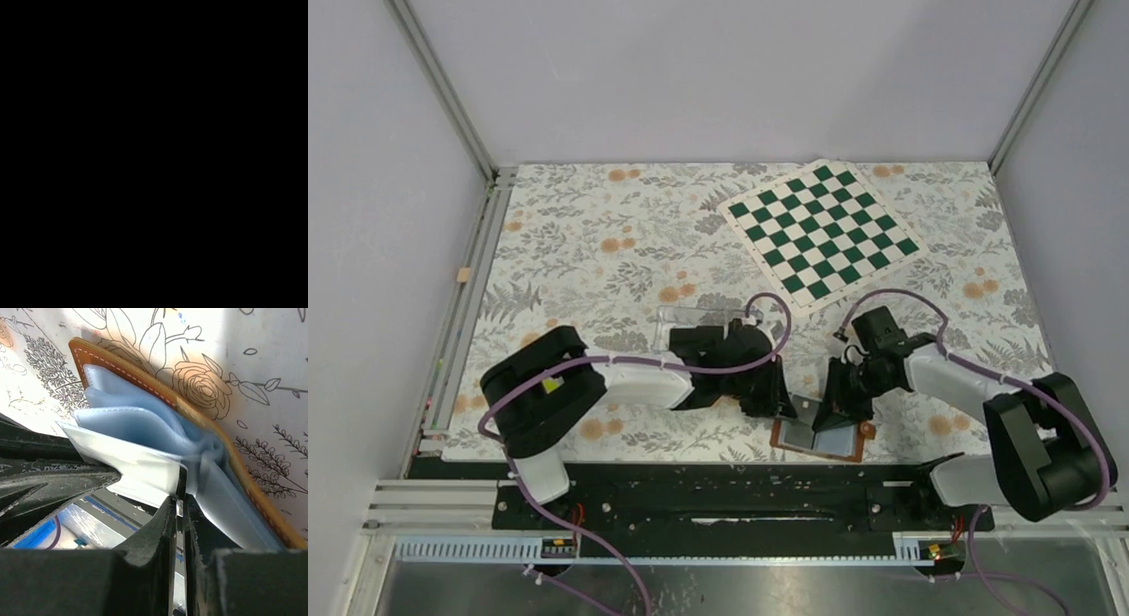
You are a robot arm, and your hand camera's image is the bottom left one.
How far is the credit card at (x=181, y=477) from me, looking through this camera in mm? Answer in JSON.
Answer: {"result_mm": 120}
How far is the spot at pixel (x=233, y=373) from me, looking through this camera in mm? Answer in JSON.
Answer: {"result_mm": 90}
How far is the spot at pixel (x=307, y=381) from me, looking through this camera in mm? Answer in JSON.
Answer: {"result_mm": 76}
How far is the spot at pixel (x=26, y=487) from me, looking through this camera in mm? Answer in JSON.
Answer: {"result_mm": 133}
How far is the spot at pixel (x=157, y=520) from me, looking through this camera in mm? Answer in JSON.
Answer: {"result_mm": 105}
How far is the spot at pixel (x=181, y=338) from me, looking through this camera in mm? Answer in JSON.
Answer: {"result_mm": 95}
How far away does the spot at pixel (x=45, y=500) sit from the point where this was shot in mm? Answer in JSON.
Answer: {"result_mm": 149}
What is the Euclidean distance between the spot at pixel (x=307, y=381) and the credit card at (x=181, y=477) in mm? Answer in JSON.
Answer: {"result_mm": 62}
